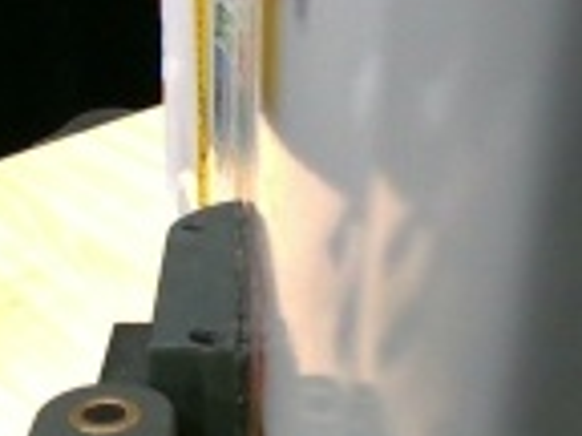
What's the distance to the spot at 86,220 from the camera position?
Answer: 55.0 cm
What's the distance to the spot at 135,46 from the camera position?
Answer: 184.2 cm
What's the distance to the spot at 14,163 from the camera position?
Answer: 62.1 cm
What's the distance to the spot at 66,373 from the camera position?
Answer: 41.8 cm
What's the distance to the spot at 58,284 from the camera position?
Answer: 48.5 cm
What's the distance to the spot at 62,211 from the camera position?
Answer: 55.7 cm
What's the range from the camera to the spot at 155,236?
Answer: 53.1 cm
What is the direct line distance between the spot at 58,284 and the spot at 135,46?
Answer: 142.8 cm
